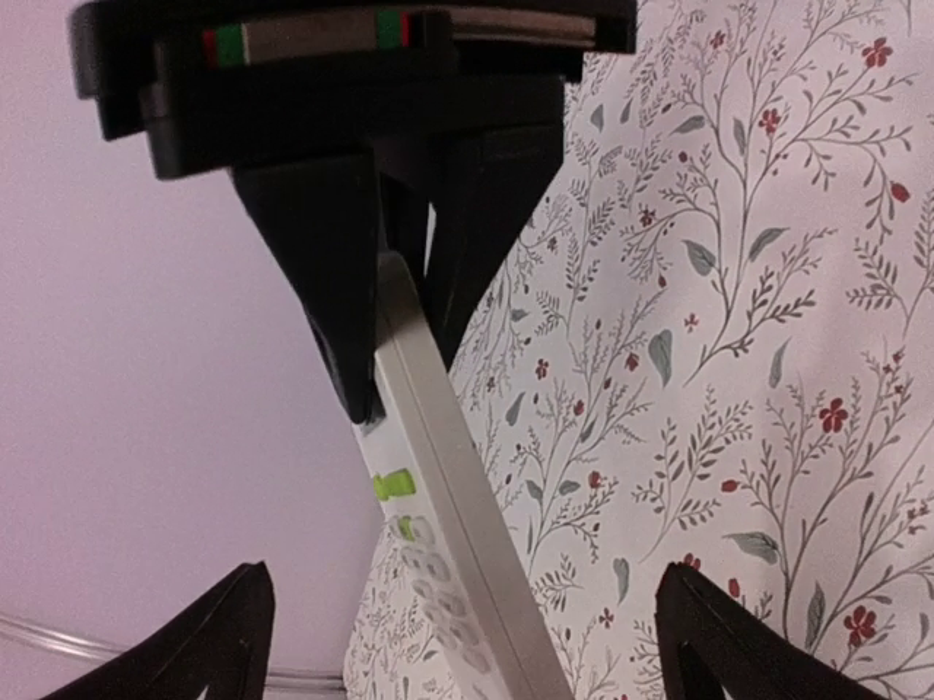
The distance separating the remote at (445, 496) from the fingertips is 2.2 centimetres.
